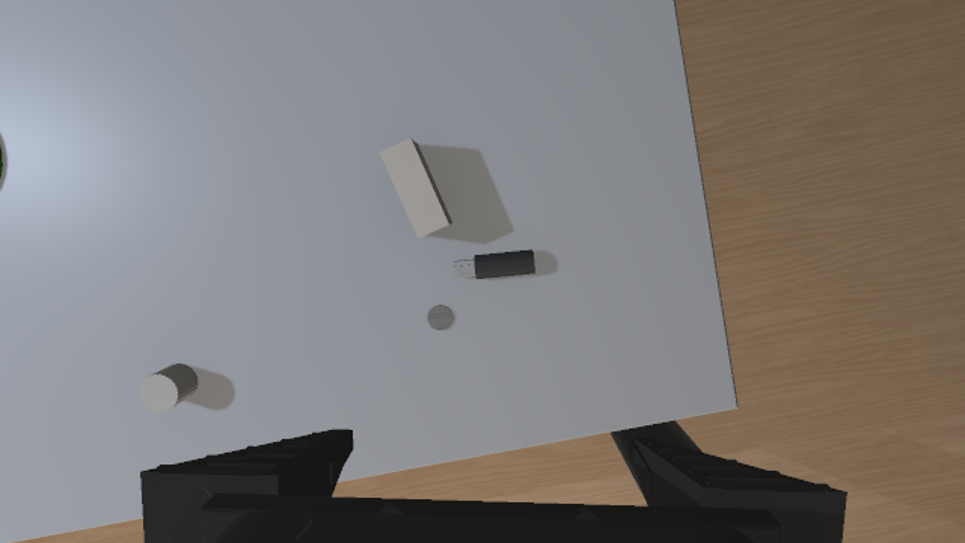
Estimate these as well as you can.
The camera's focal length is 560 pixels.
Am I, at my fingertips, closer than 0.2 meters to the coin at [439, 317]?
No.

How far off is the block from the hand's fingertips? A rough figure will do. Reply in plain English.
The distance separating the block from the fingertips is 0.23 meters.

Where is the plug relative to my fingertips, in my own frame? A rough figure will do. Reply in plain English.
The arm brings its fingertips to the plug by translating the gripper 0.00 meters to the right, 0.02 meters up and 0.24 meters forward.

